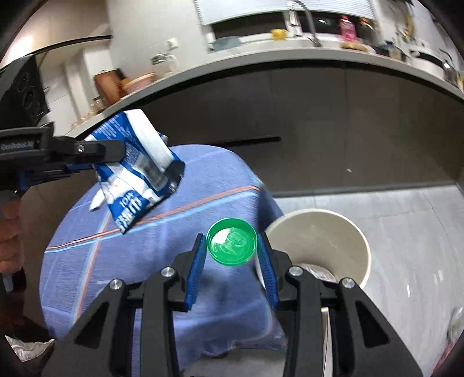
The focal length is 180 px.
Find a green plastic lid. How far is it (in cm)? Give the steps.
Location: (232, 245)
Edge pixels: (231, 217), (231, 266)
Apparent size = 266 - 217 = 49 px
True size ~ 3.8 cm
Distance = focal length * true size / apparent size = 180 * 3.8 / 49 = 14.0 cm
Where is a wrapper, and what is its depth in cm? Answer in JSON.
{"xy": [136, 165], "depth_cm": 12.9}
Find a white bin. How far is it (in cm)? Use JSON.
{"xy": [319, 244], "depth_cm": 35.3}
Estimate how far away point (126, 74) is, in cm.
114.5
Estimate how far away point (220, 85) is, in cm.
68.5
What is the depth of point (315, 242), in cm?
35.6
